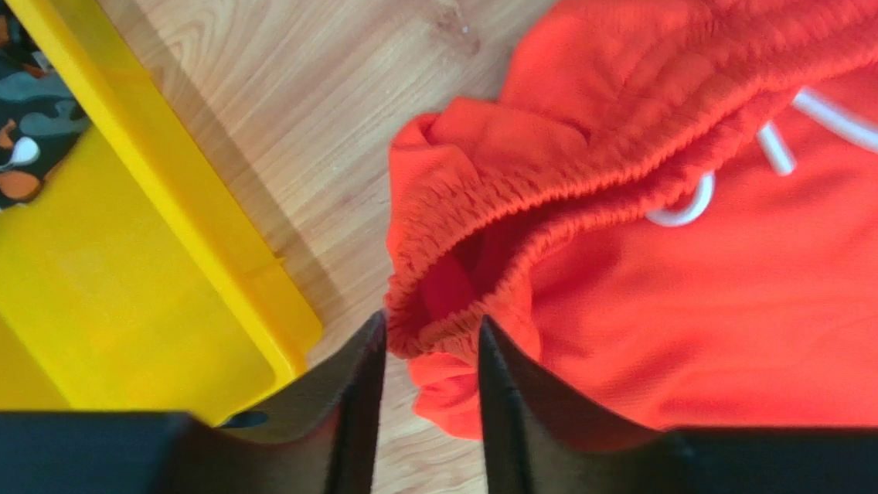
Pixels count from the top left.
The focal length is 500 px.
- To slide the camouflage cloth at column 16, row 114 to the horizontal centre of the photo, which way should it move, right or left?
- Right
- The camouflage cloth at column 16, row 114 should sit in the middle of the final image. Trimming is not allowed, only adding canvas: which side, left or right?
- Left
